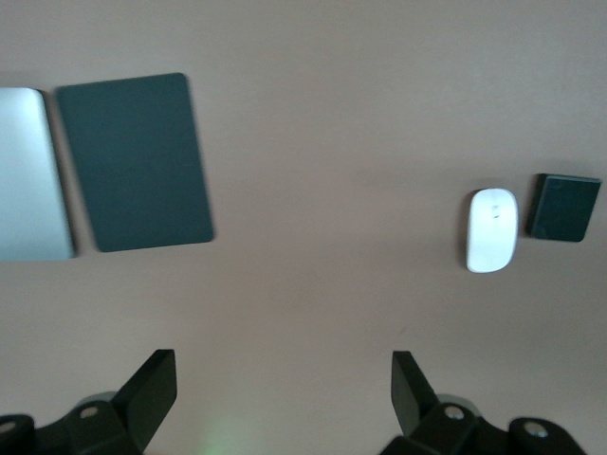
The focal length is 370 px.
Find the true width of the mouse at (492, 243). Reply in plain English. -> I'd put it at 0.06 m.
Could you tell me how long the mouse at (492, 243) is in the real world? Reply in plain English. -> About 0.11 m, I think.
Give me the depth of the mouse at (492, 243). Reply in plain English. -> 0.47 m or so.
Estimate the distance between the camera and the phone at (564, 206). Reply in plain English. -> Its depth is about 0.46 m.
